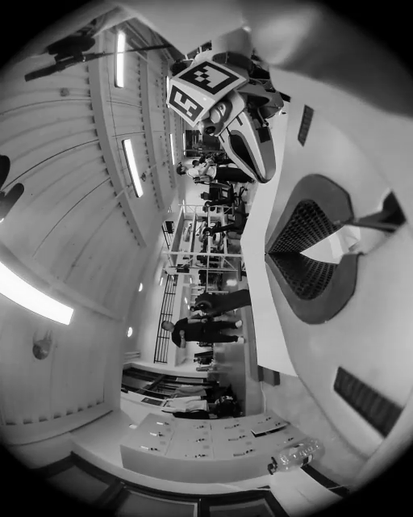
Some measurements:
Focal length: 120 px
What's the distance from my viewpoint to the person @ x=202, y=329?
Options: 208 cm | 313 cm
208 cm
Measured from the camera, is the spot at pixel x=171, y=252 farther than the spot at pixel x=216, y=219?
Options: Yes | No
No
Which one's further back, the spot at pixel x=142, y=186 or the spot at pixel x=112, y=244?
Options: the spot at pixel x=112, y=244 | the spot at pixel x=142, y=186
the spot at pixel x=142, y=186
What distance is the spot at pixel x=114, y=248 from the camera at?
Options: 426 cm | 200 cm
200 cm
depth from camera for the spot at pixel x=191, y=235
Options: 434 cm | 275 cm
275 cm
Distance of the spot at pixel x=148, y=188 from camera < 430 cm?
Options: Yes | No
Yes
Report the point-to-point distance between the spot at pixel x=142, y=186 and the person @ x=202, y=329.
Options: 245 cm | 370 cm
370 cm
